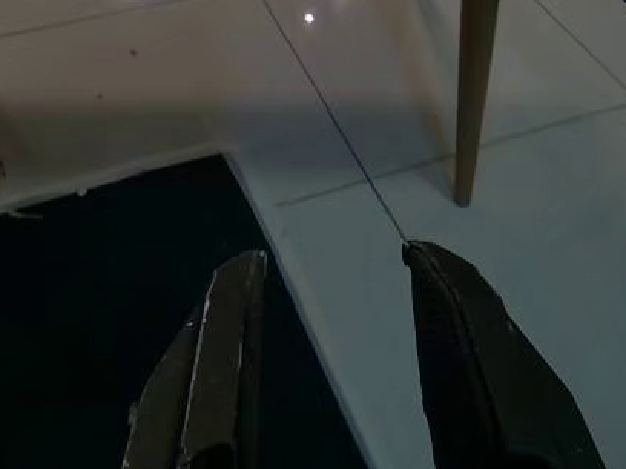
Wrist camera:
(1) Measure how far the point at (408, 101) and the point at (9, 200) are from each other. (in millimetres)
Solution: 659 millimetres
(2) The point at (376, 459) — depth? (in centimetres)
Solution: 74.9 centimetres
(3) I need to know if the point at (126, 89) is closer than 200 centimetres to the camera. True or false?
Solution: true
